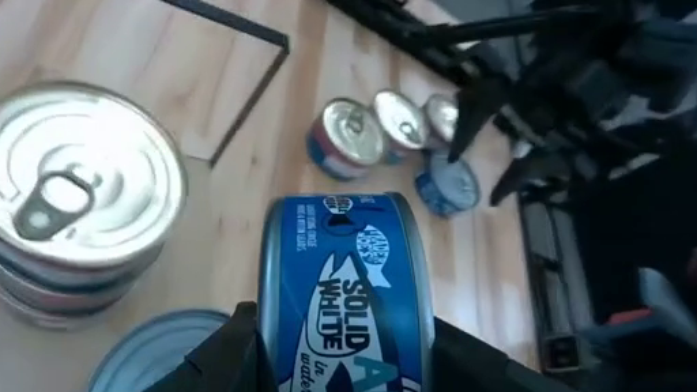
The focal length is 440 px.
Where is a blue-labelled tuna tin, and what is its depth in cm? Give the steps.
Pixel: (445, 184)
Edge pixels: (431, 154), (460, 211)
Span in the image = √((460 - 431)² + (211 - 154)²) = 64 px
Actual span ≈ 8.0 cm
Depth = focal length × actual span / span in the image = 440 × 8.0 / 64 = 55.0 cm
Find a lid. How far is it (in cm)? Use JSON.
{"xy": [74, 169], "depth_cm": 17.7}
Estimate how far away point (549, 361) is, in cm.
53.9
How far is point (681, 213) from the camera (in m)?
2.092
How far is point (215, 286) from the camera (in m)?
0.374
